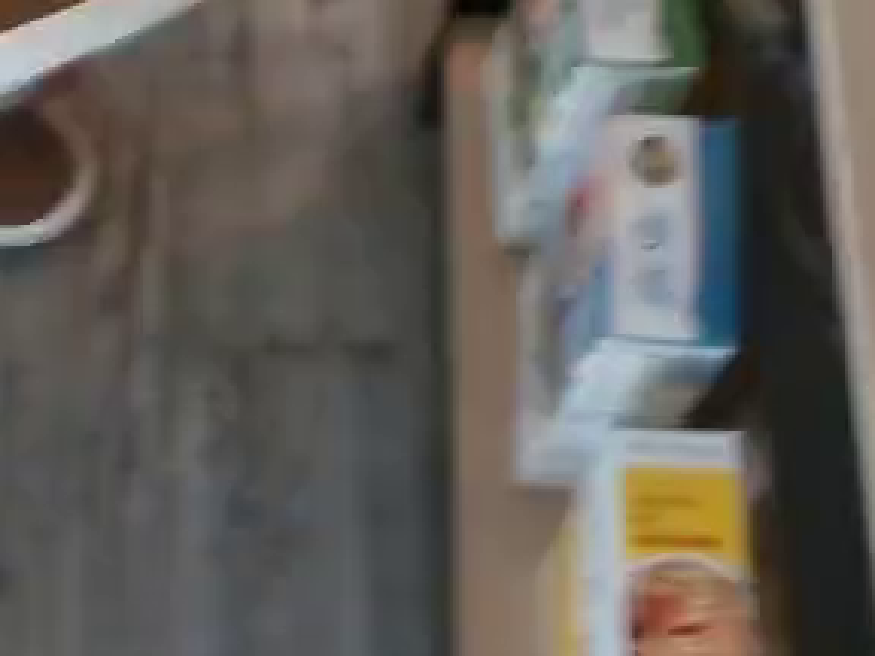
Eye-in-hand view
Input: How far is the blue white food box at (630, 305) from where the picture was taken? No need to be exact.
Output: 893 millimetres.
